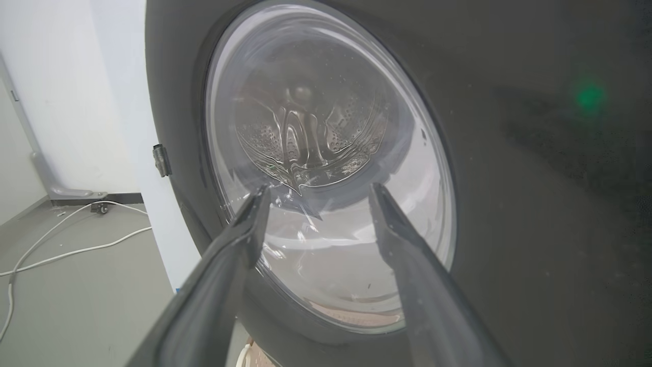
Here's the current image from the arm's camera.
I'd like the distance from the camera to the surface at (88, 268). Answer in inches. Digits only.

29.1

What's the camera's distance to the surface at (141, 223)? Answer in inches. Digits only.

37.0

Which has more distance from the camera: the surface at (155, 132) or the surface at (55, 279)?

surface at (55, 279)

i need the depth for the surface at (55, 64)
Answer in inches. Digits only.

30.5

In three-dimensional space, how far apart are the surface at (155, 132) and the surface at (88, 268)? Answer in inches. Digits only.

27.3

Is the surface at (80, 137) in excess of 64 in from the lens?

Nope.

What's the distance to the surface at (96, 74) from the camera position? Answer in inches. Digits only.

31.6

